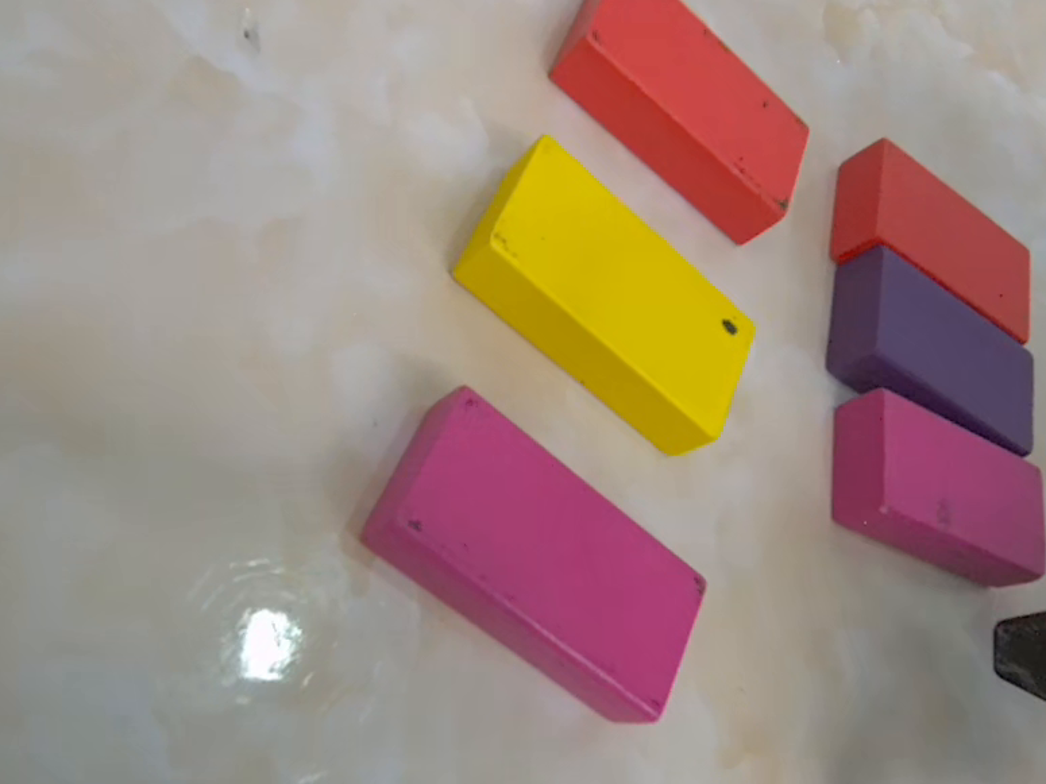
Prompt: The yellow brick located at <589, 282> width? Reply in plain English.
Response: About 32 millimetres, judging by the image.

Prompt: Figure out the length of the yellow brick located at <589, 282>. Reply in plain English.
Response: Somewhere around 61 millimetres.

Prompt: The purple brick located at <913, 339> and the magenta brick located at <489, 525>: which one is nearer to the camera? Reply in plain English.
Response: The magenta brick is nearer.

